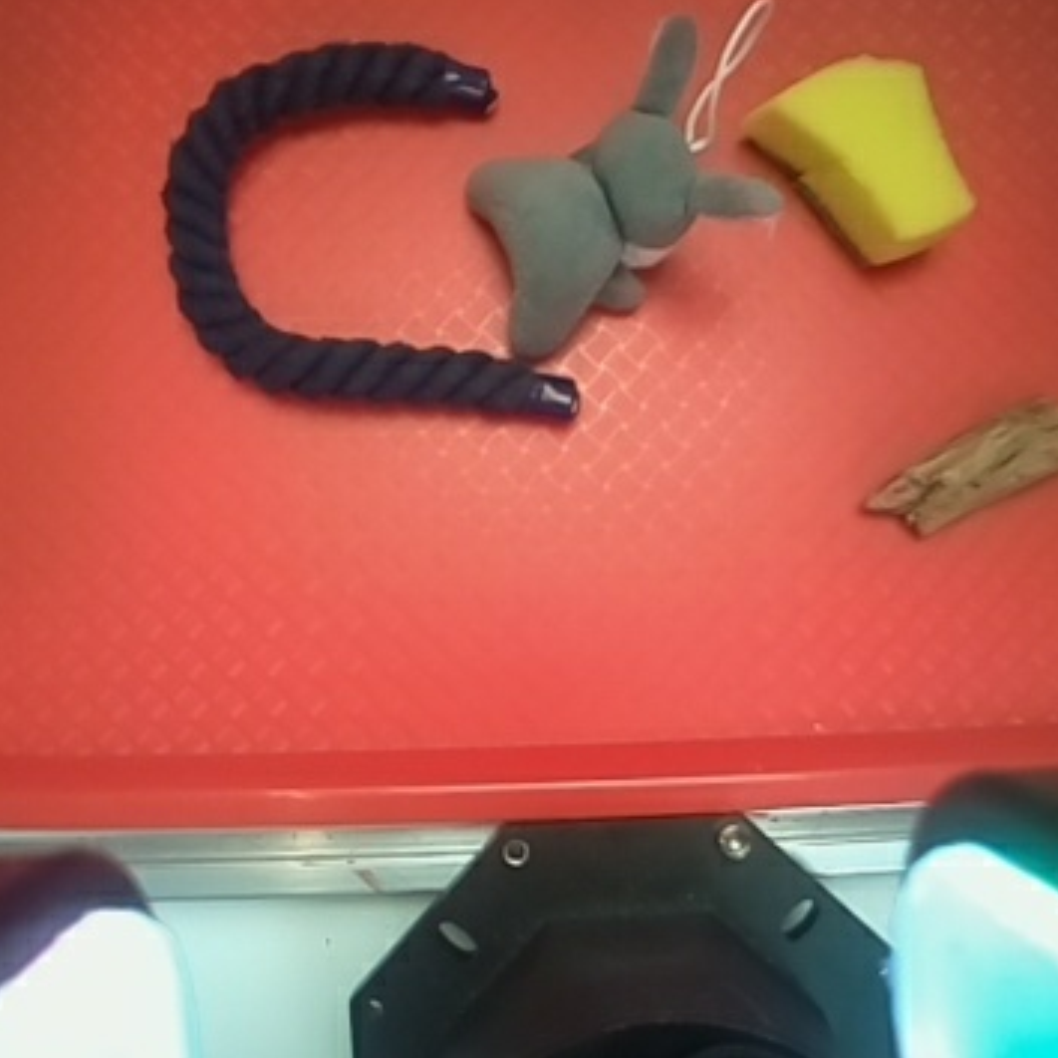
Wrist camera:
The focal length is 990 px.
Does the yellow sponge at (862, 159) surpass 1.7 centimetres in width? yes
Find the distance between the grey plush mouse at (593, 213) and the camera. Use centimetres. roughly 25.8 centimetres
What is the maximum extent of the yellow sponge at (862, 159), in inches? roughly 2.3 inches
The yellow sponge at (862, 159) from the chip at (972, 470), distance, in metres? roughly 0.092 metres
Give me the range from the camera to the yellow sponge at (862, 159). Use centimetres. roughly 26.7 centimetres
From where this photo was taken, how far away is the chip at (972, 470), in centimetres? roughly 27.7 centimetres
